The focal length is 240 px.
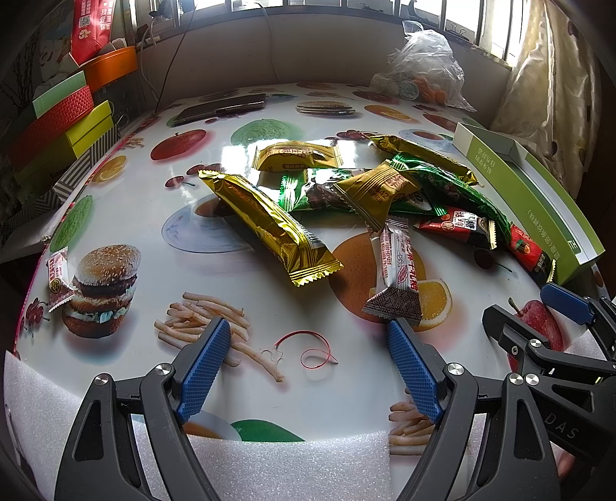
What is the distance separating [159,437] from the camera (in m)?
0.04

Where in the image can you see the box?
(539, 185)

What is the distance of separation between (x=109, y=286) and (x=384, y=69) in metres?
0.60

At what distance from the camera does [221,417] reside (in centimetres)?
9.1

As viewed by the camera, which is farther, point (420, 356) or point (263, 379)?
point (263, 379)

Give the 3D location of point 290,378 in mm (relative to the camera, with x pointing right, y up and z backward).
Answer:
(-7, -58, -105)

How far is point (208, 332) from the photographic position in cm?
9.7

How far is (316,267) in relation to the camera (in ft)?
0.41

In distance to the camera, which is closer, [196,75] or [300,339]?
[300,339]

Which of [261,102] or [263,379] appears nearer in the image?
[263,379]

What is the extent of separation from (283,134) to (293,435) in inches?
11.21

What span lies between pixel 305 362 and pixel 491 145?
401mm

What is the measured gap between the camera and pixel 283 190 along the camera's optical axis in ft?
0.57

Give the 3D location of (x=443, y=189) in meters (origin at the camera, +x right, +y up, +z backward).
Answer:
(0.112, 0.056, -0.163)

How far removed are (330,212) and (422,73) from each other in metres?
0.46

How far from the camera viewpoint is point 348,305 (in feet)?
0.42

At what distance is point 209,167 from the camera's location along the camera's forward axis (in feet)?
0.70

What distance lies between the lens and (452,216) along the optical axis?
0.15 m
